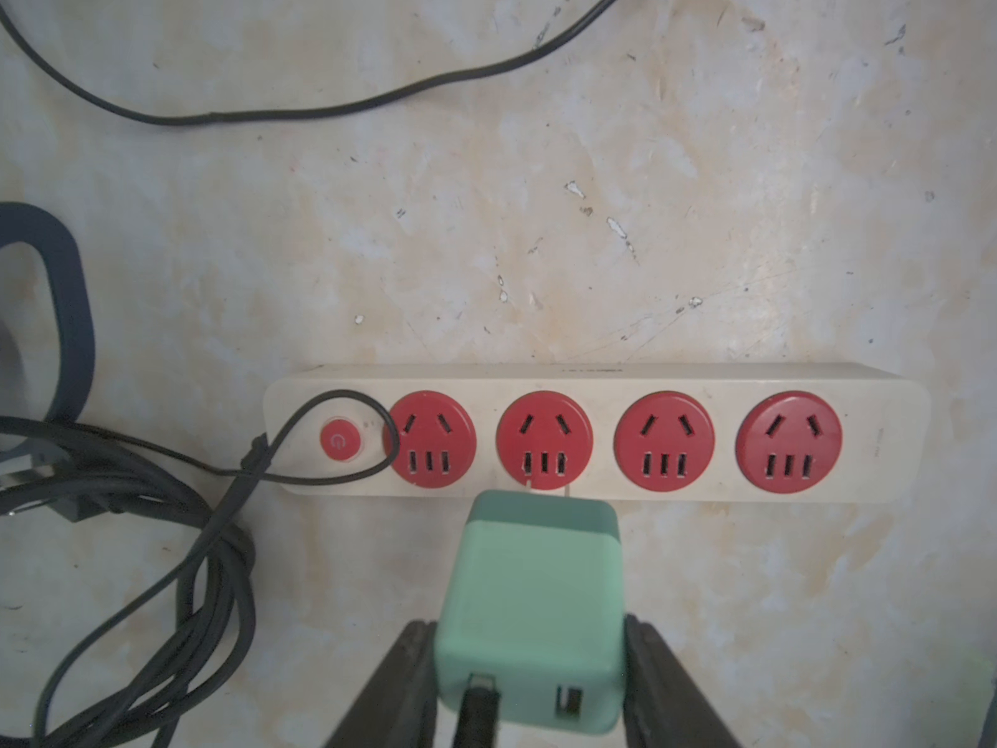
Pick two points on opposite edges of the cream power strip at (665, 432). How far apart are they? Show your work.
Real size ≈ 24.8 cm
Opposite edges: (266, 429), (926, 434)
Size in pixels = √((926 − 266)² + (434 − 429)²) = 660 px
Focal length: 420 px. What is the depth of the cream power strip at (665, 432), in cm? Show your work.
Distance = focal length × real size / size in pixels = 420 × 24.8 / 660 = 15.8 cm
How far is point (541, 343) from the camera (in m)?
0.18
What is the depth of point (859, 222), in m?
0.16
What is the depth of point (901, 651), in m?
0.20
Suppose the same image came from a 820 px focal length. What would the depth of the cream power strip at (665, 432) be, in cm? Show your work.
Distance = focal length × real size / size in pixels = 820 × 24.8 / 660 = 30.8 cm
